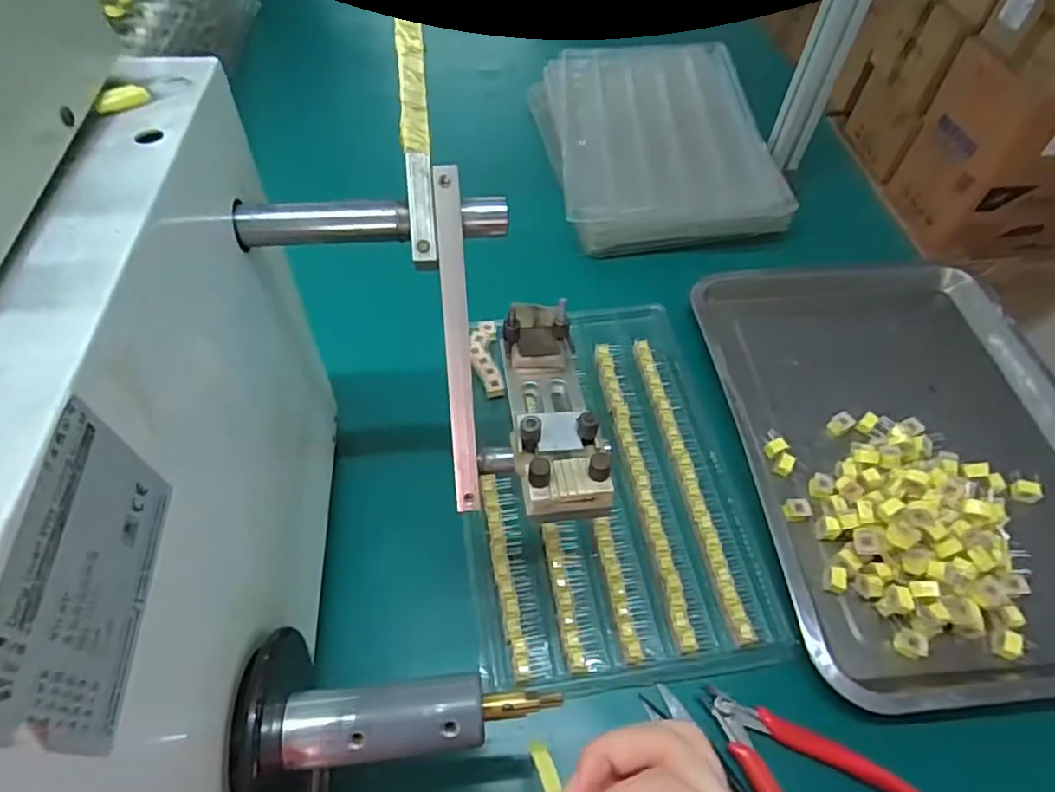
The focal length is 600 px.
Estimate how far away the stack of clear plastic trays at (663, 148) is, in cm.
69.8
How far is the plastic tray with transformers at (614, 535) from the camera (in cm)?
47.8
